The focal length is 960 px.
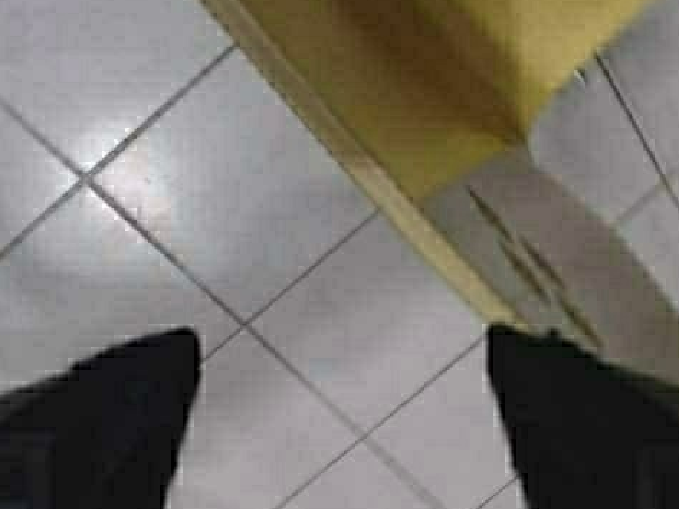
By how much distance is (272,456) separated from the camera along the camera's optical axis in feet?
4.308

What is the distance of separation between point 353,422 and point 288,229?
323mm

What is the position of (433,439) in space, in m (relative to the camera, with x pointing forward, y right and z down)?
(1.394, 0.138, 0.270)

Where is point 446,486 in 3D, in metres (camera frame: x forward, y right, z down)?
(1.451, 0.164, 0.355)

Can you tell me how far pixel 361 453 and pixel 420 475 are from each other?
117mm

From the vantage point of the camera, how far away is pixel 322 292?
3.975 ft

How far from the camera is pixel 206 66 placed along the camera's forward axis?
3.398 feet

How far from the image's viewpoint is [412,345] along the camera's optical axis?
4.249 feet

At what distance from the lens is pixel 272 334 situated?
4.000 feet

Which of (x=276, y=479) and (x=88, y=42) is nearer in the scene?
(x=88, y=42)

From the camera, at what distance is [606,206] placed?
1278 mm

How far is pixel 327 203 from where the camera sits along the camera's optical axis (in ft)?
3.790

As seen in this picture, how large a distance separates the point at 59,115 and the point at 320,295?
38.4cm

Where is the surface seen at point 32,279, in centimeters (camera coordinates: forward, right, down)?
(108.7, -34.4, 2.8)

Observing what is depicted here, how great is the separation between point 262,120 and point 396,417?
19.23 inches

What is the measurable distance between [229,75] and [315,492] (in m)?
0.629

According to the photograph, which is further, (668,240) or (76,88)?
(668,240)

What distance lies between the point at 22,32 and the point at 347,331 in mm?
534

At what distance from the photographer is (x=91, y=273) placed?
1.105 meters

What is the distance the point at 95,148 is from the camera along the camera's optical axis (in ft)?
3.408

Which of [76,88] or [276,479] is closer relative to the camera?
[76,88]
